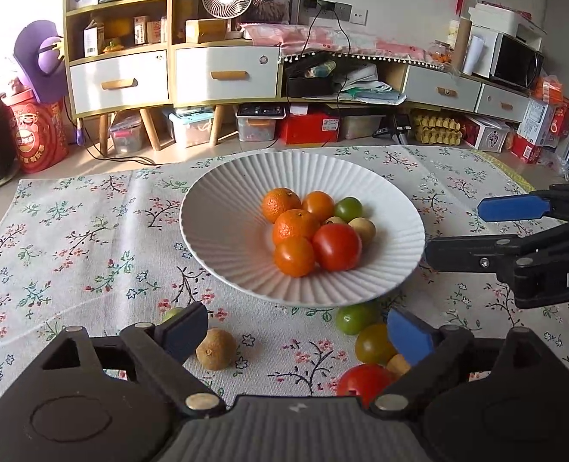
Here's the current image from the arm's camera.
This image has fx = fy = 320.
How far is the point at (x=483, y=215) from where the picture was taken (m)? about 0.183 m
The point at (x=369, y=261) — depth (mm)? about 249 mm
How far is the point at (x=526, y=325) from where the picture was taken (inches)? about 8.7 in
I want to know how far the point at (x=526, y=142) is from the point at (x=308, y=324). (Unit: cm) about 192.3 cm
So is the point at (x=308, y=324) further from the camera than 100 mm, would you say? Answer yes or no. yes
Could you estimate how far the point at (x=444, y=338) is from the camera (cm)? about 9.1 cm
